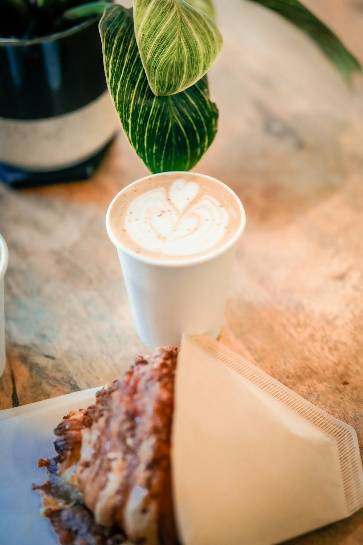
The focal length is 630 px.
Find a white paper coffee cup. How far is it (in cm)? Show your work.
Position in the image: (178, 286)
Edges: (153, 346), (215, 180)
Size in pixels = sqrt((215 - 153)**2 + (346 - 180)**2) = 177 px
Real size ~ 10.7 cm
Depth = focal length * real size / size in pixels = 630 * 10.7 / 177 = 38.1 cm
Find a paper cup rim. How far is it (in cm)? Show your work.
Position in the image: (177, 261)
Edges: (107, 233), (245, 225)
Size in pixels = sqrt((245 - 107)**2 + (233 - 225)**2) = 138 px
Real size ~ 7.7 cm
Depth = focal length * real size / size in pixels = 630 * 7.7 / 138 = 35.2 cm
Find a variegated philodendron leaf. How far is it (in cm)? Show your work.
Position in the image: (150, 113)
Edges: (101, 19), (194, 163)
Size in pixels = sqrt((194 - 101)**2 + (163 - 19)**2) = 171 px
Real size ~ 10.4 cm
Depth = focal length * real size / size in pixels = 630 * 10.4 / 171 = 38.3 cm
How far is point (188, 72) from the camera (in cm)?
36.2
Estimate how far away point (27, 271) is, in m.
0.47
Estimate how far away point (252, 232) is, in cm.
49.7
